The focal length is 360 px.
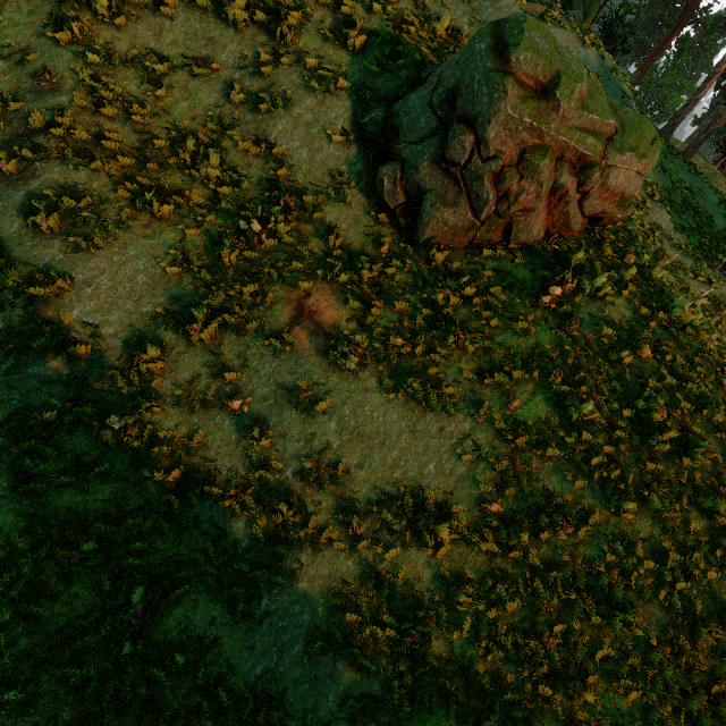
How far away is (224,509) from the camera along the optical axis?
6.33m

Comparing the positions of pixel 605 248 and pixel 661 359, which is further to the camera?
pixel 605 248

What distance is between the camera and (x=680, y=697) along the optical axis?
6184 millimetres

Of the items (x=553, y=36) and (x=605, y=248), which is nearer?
(x=553, y=36)

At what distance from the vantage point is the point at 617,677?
632cm

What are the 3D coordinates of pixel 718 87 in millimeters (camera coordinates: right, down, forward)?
(55597, -43006, 56750)

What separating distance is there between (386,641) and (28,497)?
614 cm

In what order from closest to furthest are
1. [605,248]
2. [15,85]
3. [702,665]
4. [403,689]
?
[403,689]
[702,665]
[15,85]
[605,248]

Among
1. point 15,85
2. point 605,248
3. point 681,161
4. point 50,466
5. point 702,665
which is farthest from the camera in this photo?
point 681,161

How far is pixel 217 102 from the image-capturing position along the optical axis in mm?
7844

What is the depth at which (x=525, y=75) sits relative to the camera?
6469 mm

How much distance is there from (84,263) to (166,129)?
3.36 meters

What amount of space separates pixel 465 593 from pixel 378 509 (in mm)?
2138

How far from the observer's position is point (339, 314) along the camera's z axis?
7.05 metres

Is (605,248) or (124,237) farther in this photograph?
(605,248)

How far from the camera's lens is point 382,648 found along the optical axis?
6.17 m

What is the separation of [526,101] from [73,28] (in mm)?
8832

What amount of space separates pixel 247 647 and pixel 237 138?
31.8ft

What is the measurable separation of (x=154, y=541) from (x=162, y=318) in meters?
3.85

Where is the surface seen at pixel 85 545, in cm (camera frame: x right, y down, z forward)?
(-405, 266, 530)

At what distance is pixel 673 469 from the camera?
23.4ft

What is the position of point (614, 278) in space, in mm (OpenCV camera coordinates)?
(5894, -1983, 8516)

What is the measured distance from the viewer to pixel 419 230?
7902mm
